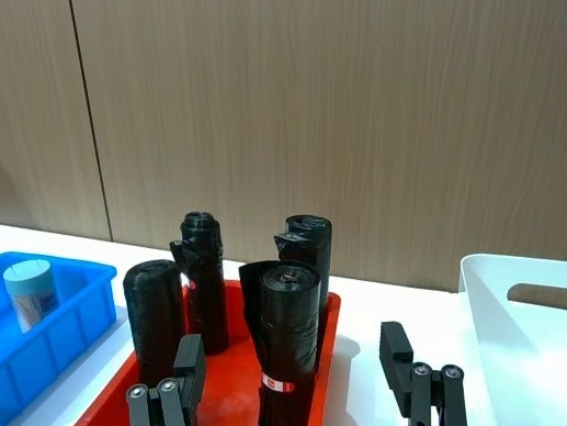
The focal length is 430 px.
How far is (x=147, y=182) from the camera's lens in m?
0.699

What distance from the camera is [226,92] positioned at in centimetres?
60.2

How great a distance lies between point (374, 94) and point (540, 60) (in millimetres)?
185

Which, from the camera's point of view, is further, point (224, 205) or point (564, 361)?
point (224, 205)

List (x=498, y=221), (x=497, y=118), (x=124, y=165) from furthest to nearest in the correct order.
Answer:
(x=124, y=165), (x=498, y=221), (x=497, y=118)

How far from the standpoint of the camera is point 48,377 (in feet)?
1.460

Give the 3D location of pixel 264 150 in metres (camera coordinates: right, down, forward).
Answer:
(-0.027, -0.089, 0.617)

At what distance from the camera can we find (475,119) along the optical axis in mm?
517

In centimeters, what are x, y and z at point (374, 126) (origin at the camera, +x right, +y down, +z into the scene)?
(11.8, -11.2, 55.8)

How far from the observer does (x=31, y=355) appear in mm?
417

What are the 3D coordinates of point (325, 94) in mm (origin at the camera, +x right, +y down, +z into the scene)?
(54, -154, 562)

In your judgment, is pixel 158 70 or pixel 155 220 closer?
pixel 158 70

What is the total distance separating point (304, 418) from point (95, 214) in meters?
0.550

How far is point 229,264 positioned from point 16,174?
1.419 feet

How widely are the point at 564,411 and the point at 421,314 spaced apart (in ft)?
0.606

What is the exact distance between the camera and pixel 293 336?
327mm

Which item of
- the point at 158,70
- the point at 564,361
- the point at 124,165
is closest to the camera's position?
the point at 564,361

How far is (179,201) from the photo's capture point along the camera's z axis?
0.693 metres

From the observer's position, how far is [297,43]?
0.548 meters

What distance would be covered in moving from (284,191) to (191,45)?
9.50 inches

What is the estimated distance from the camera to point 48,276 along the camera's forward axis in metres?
0.505

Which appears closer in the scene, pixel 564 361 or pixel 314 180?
pixel 564 361

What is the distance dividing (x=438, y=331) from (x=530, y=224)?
0.585 ft
